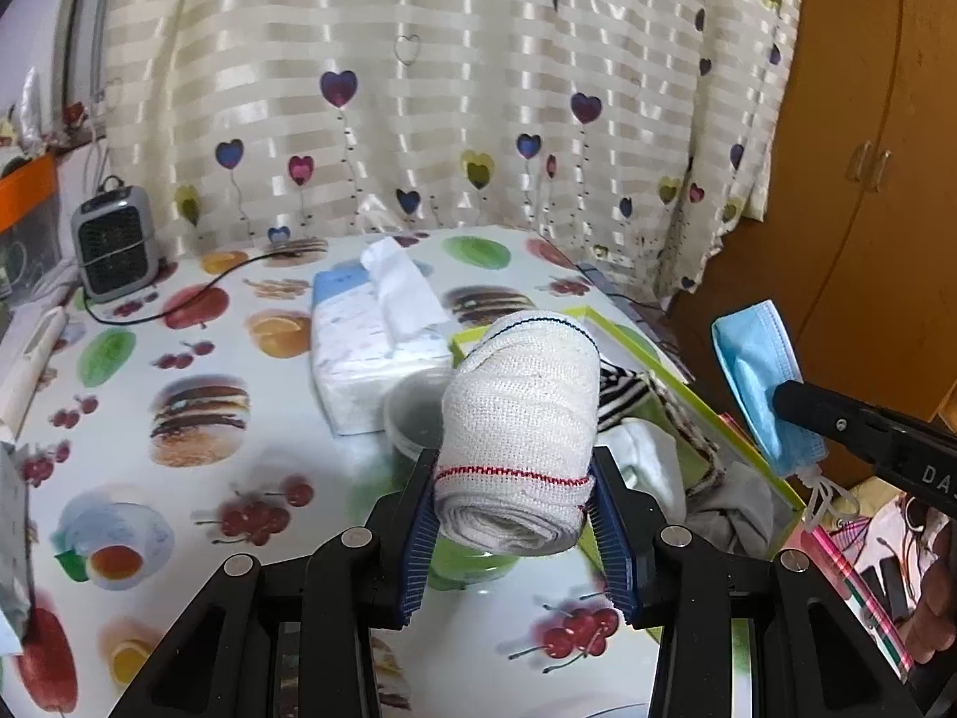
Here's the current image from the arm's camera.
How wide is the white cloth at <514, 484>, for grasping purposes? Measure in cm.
4.1 cm
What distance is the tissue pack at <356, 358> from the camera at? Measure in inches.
9.6 in
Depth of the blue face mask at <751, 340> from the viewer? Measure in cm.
16.9 cm
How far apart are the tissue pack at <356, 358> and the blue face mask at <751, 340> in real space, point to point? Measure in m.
0.223 m
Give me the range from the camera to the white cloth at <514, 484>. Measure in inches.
3.6 in
